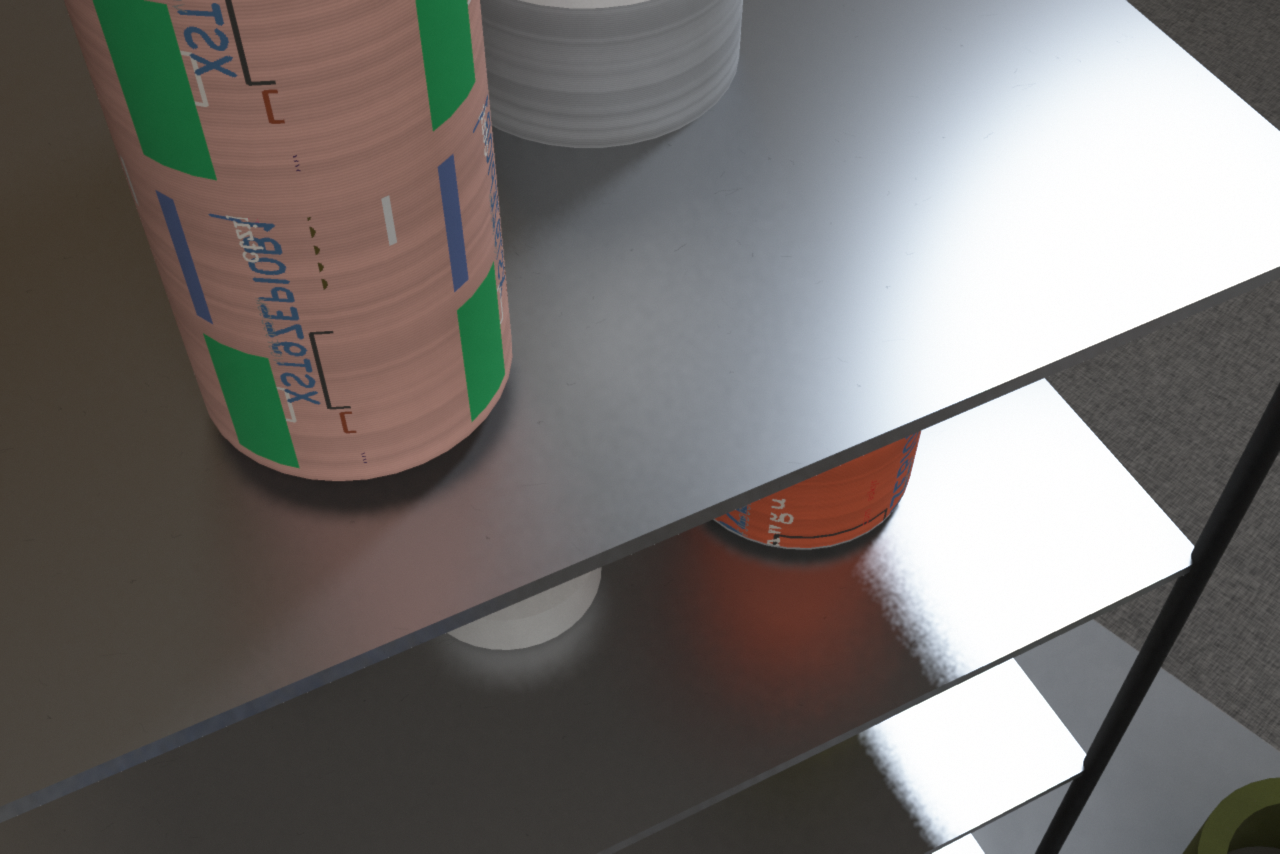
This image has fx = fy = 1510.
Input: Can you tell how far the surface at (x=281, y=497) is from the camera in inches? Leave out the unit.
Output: 12
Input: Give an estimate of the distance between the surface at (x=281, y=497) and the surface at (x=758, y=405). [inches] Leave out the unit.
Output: 4
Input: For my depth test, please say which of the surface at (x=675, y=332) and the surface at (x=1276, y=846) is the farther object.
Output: surface at (x=1276, y=846)
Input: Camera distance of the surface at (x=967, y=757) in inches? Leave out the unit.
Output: 22
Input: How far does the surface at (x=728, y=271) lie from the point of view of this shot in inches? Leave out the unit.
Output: 13
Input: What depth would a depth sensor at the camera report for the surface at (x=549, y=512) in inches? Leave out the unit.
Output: 12
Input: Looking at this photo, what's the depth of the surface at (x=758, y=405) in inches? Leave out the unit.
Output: 12
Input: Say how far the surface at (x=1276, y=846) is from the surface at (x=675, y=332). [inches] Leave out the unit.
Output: 20
